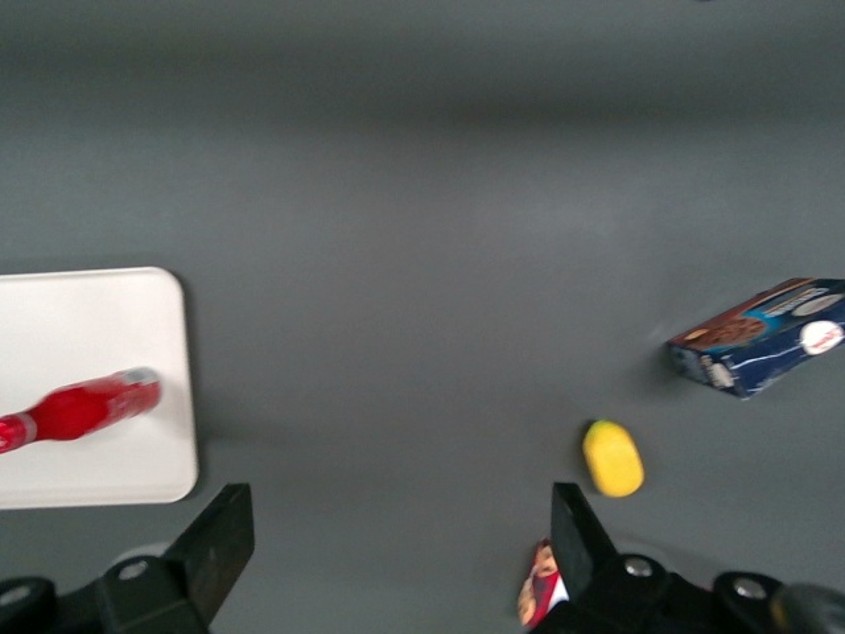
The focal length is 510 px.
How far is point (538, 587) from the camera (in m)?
0.55
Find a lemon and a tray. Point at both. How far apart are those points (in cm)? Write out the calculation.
Lemon: pixel (614, 458), depth: about 52.6 cm
Tray: pixel (94, 332), depth: about 57.7 cm
Offset across the image: about 59.0 cm
Depth offset = 57.7 - 52.6 = 5.1 cm
Distance = sqrt(offset across the image^2 + depth offset^2) = sqrt(59.0^2 + 5.1^2) = 59.2 cm
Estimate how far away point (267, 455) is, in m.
0.58
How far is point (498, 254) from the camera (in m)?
0.56
